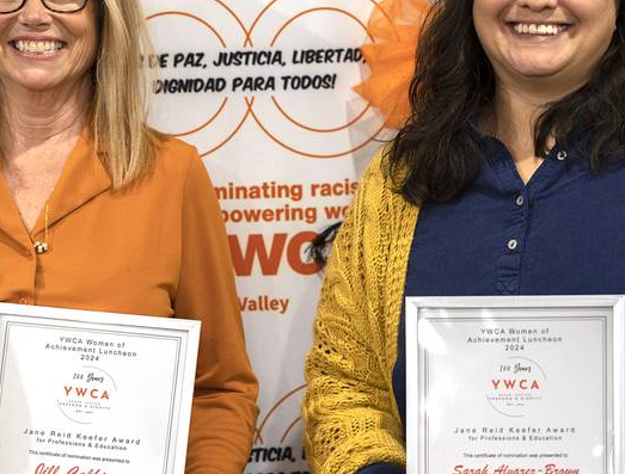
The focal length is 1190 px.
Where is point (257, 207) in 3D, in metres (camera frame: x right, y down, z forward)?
(-0.14, -0.07, 2.98)

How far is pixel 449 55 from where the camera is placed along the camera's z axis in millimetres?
2495

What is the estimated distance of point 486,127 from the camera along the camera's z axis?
244cm

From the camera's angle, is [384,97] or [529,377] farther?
[384,97]

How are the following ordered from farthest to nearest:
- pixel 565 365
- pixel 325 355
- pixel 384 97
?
pixel 384 97, pixel 325 355, pixel 565 365

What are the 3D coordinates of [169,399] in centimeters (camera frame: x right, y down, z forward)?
(-27, 31, 226)

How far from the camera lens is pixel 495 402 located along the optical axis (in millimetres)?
2095

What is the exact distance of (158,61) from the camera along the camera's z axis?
117 inches

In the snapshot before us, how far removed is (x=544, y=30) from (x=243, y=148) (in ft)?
3.14

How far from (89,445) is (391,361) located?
595 millimetres

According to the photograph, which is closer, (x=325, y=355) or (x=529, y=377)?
(x=529, y=377)

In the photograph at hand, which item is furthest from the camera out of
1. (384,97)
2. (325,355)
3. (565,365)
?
(384,97)

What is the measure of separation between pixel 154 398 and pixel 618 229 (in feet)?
3.01

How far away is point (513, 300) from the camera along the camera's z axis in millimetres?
2099

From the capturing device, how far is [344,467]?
2243 mm

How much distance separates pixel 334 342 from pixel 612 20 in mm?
847

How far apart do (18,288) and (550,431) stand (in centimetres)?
109

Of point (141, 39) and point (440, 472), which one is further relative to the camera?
point (141, 39)

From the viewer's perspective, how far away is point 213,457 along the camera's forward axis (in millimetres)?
2514

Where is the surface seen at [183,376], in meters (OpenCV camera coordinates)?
(-0.24, 0.26, 2.27)

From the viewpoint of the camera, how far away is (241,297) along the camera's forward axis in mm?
2992

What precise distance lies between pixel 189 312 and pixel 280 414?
0.50 metres

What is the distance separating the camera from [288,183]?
297 centimetres
